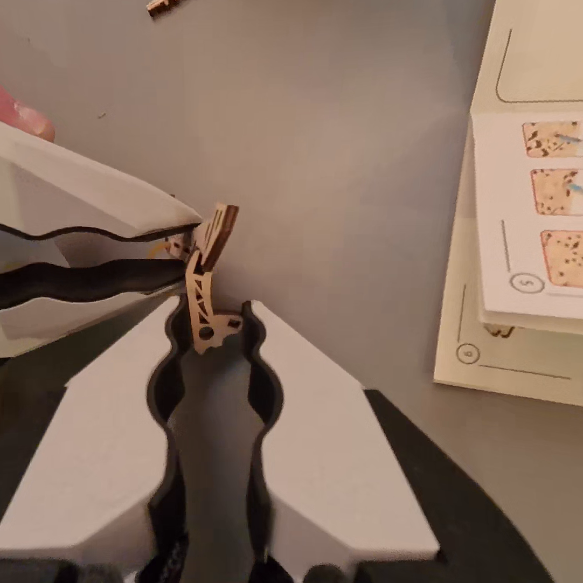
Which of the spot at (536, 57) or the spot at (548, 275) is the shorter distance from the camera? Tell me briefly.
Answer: The spot at (548, 275) is closer to the camera.
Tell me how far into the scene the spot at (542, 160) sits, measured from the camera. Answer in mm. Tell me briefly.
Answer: It's roughly 137 mm from the lens.
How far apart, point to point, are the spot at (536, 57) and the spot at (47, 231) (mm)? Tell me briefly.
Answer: Estimated: 149 mm.
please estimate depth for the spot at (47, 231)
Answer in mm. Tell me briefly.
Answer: Its depth is about 104 mm.
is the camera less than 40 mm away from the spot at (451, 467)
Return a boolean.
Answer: false
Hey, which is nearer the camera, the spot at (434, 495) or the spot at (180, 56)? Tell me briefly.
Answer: That would be the spot at (434, 495).
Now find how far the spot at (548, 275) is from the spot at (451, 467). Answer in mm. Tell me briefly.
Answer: Approximately 52 mm.
